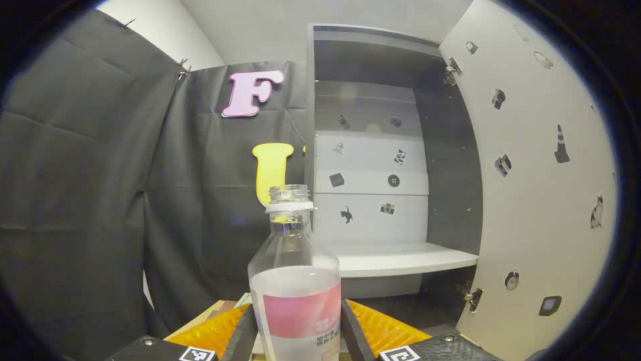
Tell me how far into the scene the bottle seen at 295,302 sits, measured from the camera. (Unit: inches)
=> Close to 3.8 inches.
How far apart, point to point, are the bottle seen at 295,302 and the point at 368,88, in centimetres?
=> Roughly 83.5 centimetres.
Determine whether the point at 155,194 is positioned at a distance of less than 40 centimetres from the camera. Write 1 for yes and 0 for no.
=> 0
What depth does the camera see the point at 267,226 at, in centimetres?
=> The camera is 78.4 centimetres from the point at 267,226.
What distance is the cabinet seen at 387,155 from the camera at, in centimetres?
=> 68.7 centimetres from the camera.
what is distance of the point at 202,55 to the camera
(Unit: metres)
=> Depth: 1.722 metres.
